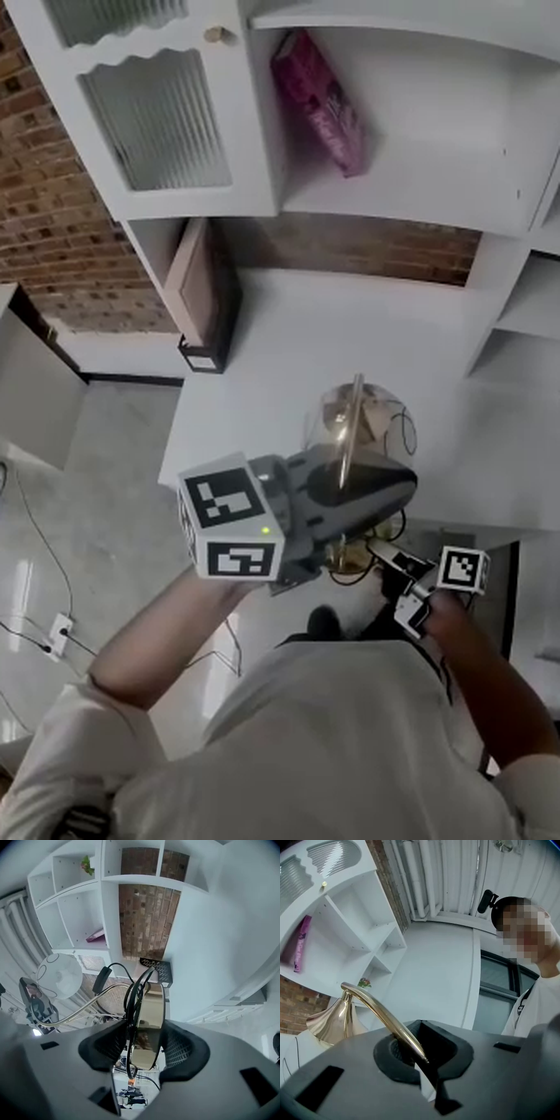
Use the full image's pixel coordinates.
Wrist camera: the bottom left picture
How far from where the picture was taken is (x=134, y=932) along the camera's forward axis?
0.730 m

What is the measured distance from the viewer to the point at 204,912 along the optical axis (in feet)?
0.891

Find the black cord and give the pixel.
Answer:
(134,989)

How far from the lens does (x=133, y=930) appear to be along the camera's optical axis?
721 millimetres

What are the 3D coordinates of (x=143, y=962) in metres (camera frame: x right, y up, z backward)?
(0.032, 0.174, -0.801)

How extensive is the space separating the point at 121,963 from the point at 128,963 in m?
0.076

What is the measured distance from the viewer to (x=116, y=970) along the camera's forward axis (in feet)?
2.584

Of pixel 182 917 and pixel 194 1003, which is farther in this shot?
pixel 182 917

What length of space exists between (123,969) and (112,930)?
389mm

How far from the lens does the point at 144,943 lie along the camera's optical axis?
31.94 inches

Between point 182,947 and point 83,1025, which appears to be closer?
point 182,947

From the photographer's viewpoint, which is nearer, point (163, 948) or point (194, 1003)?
point (194, 1003)

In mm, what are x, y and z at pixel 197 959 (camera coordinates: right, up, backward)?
(288, 103, -358)

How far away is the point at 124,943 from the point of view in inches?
33.26

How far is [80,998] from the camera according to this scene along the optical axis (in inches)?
78.92

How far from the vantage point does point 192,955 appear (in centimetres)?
40.1

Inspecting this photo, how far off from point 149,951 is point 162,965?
0.226m

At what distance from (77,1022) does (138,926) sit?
137.61 inches
